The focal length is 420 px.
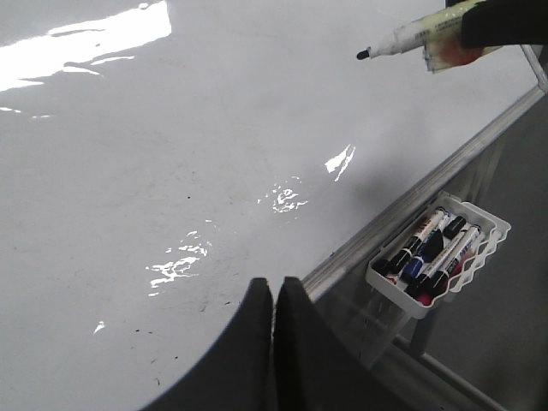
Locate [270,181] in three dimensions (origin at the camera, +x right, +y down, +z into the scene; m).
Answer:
(-0.003, -0.006, 0.325)

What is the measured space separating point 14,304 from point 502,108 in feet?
1.758

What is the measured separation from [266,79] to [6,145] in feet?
0.623

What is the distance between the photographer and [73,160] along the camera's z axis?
0.254 metres

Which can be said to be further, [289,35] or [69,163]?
[289,35]

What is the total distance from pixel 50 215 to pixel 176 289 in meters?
0.086

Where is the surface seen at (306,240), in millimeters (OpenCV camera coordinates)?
(25, 41, 330)

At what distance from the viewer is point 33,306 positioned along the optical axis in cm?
22.9

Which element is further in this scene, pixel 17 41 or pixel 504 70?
pixel 504 70

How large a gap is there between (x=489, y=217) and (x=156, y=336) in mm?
506

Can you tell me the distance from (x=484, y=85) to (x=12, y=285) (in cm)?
51.7

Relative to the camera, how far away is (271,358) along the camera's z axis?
0.089 m

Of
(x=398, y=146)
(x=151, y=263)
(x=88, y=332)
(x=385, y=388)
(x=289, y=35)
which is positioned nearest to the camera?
(x=385, y=388)

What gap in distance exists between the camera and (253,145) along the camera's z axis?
0.324 meters

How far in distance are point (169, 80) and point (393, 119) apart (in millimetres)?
224

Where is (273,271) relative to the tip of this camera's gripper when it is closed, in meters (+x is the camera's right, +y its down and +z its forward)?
(0.000, 0.027, 0.192)

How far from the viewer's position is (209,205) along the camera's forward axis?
0.293 meters

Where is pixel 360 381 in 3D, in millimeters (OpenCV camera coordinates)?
(14, 31, 68)

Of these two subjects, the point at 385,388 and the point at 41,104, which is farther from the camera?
the point at 41,104

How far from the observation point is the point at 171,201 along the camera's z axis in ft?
0.919

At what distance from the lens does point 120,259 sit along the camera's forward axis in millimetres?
256

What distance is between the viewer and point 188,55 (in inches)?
12.25

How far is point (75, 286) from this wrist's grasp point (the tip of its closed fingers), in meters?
0.169

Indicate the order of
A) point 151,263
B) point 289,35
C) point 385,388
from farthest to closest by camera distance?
point 289,35 → point 151,263 → point 385,388

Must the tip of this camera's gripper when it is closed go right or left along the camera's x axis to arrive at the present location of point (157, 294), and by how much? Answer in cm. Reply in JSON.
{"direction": "left", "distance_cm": 7.2}

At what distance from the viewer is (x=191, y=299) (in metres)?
0.273

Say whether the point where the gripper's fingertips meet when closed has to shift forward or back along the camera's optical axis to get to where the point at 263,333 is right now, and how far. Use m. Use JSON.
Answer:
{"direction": "back", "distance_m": 0.033}
